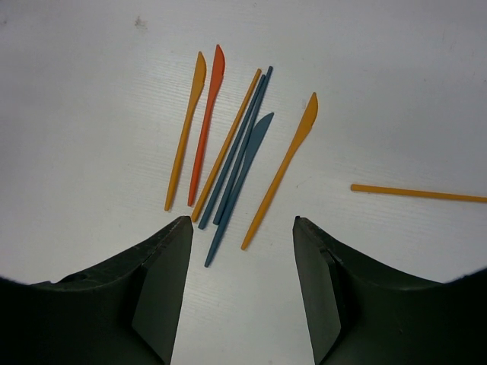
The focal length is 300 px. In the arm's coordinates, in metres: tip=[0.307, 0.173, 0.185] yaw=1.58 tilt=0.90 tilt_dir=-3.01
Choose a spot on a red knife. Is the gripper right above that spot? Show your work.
Red knife: pixel (205, 131)
Spot straight below the gripper: (269, 206)
Error right in the image ≈ -0.071 m
Error up in the image ≈ 0.086 m
Image right, in the arm's axes = (cos(yaw), sin(yaw)) = (cos(1.58), sin(1.58)) = (-0.009, 1.000)
Image up, in the arm's axes = (-sin(yaw), cos(yaw)) = (-1.000, -0.009)
Move = error right × image right + error up × image up = -0.071 × (-0.009, 1.000) + 0.086 × (-1.000, -0.009) = (-0.085, -0.072) m
New position = tip + move = (0.307, 0.173) + (-0.085, -0.072) = (0.222, 0.101) m
Distance to move = √((-0.085)² + (-0.072)²) = 0.111 m
Lined up (within 0.02 m)? 0.111 ≥ 0.02, so no
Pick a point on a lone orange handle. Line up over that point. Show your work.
Lone orange handle: pixel (418, 192)
Spot straight below the gripper: (269, 206)
Error right in the image ≈ 0.152 m
Error up in the image ≈ 0.014 m
Image right, in the arm's axes = (cos(yaw), sin(yaw)) = (cos(1.58), sin(1.58)) = (-0.009, 1.000)
Image up, in the arm's axes = (-sin(yaw), cos(yaw)) = (-1.000, -0.009)
Move = error right × image right + error up × image up = 0.152 × (-0.009, 1.000) + 0.014 × (-1.000, -0.009) = (-0.015, 0.152) m
New position = tip + move = (0.307, 0.173) + (-0.015, 0.152) = (0.292, 0.325) m
Distance to move = √((-0.015)² + 0.152²) = 0.153 m
Already lined up (within 0.02 m)? 0.153 ≥ 0.02, so no
